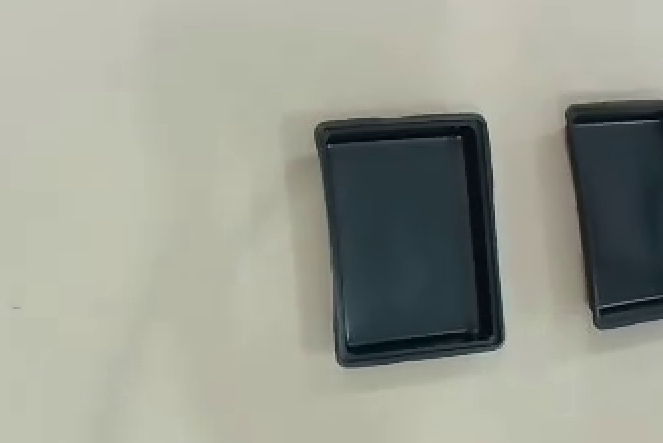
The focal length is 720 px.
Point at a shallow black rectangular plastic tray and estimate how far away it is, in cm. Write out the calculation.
Position in the image: (405, 181)
Edges: (401, 120), (421, 357)
Span in pixels = sqrt((421 - 401)^2 + (357 - 120)^2) = 238 px
True span: about 18.8 cm
Depth = focal length * true span / span in pixels = 720 * 18.8 / 238 = 56.9 cm
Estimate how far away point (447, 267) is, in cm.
58.5
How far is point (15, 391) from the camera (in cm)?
56.9
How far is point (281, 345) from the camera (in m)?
0.582
